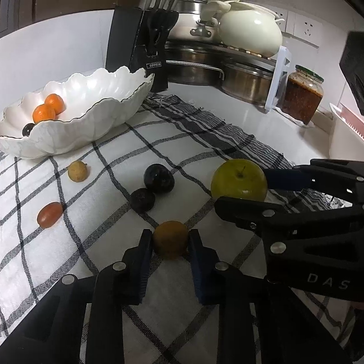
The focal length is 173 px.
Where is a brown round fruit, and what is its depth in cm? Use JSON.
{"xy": [171, 239], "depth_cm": 10.7}
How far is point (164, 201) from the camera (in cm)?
15.4
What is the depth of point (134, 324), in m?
0.09
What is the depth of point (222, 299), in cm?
6.1
